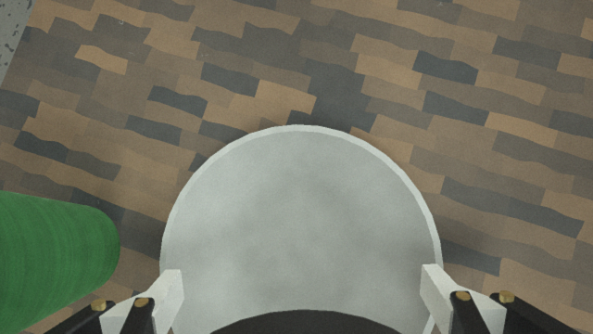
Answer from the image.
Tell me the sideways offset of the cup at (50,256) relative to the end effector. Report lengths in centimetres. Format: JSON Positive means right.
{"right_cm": -9.8}

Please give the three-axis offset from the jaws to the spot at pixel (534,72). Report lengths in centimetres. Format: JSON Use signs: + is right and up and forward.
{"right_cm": 12.0, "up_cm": 8.4, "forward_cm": 5.9}

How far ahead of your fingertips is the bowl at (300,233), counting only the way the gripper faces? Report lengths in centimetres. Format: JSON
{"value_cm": 3.4}

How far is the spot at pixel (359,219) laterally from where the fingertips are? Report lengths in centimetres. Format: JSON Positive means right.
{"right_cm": 3.0}

